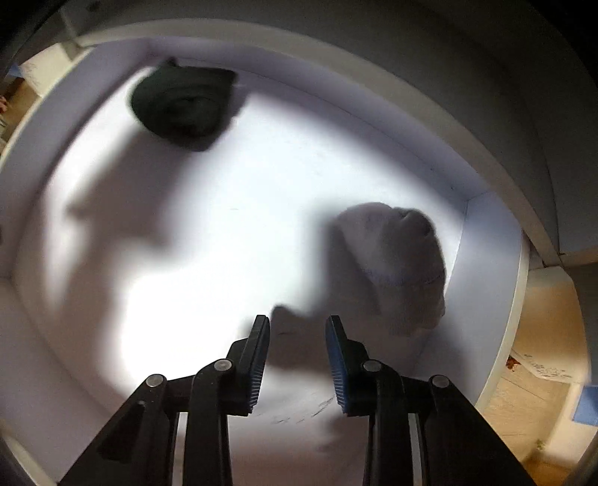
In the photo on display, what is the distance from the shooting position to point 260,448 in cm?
11.3

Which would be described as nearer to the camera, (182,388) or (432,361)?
(182,388)

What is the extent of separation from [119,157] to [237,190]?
0.108 metres

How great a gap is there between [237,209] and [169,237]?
46 millimetres

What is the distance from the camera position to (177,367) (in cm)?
11.4

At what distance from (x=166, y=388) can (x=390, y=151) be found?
202 millimetres

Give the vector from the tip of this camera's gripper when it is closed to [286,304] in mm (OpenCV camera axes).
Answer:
(-7, -11, 1)

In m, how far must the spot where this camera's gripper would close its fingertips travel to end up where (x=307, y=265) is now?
0.035

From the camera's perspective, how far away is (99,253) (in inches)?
4.51

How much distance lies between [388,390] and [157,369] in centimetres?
12.9

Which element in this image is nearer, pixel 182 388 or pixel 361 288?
pixel 182 388

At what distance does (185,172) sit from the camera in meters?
0.132

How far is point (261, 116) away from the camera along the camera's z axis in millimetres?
145

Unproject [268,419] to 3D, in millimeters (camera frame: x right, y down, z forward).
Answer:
(-18, 98, 117)

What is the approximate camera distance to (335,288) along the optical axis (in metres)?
0.136

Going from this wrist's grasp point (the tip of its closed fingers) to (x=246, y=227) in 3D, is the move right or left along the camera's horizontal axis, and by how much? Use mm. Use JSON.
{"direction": "left", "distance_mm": 31}

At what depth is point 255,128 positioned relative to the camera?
0.143 meters

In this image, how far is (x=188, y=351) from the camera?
0.117 m

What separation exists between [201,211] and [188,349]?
84mm

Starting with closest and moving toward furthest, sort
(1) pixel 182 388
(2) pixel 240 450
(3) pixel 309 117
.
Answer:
1. (1) pixel 182 388
2. (2) pixel 240 450
3. (3) pixel 309 117

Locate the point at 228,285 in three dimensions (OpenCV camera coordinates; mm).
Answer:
(-39, 14, 127)

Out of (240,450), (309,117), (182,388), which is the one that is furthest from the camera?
(309,117)

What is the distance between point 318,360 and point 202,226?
0.349 ft

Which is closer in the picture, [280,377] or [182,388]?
[182,388]

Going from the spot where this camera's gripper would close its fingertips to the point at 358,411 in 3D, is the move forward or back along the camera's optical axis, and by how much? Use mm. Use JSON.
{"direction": "back", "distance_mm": 66}

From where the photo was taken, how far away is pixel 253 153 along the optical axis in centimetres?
14.1

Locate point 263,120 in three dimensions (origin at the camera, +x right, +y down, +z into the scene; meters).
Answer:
(-0.025, -0.104, 0.145)
